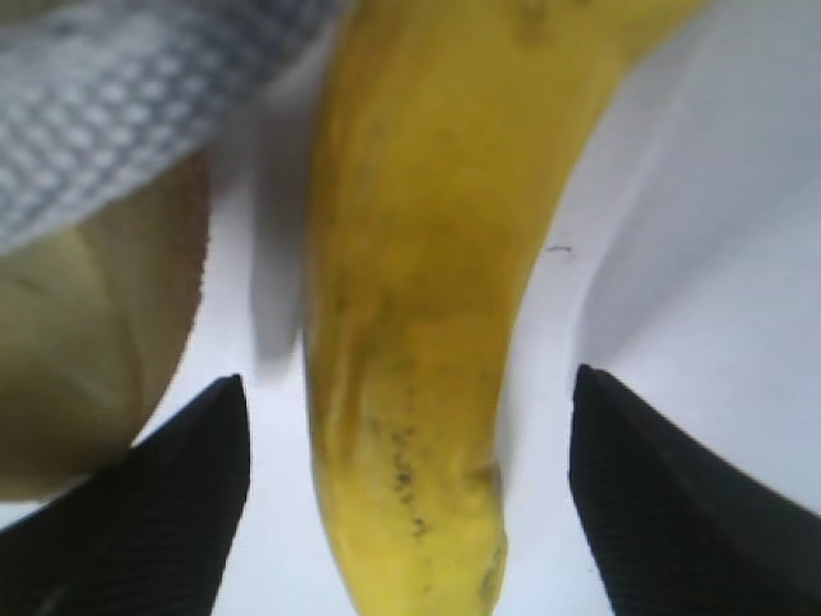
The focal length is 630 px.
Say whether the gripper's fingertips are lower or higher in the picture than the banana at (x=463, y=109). The gripper's fingertips are lower in the picture.
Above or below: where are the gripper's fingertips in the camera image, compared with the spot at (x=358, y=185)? The gripper's fingertips appear below the spot at (x=358, y=185) in the camera image.
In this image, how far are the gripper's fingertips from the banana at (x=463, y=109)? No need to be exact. Close to 3 inches.
